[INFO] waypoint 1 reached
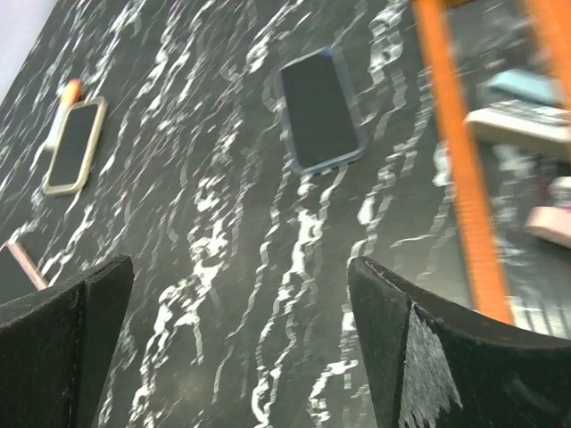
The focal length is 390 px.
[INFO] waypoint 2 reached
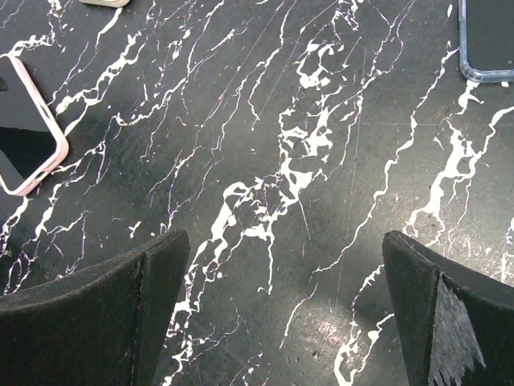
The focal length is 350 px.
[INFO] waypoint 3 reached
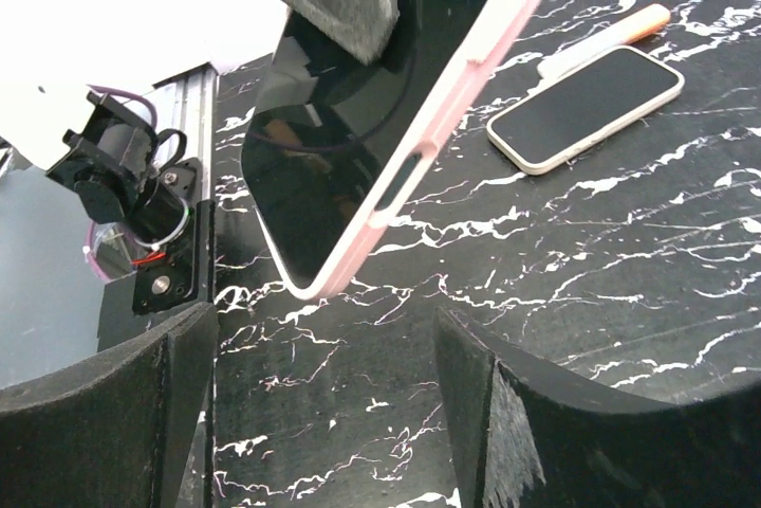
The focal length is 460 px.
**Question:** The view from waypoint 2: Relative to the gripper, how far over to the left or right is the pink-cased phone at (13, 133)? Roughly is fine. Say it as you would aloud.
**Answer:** Left: two hundred eighty millimetres

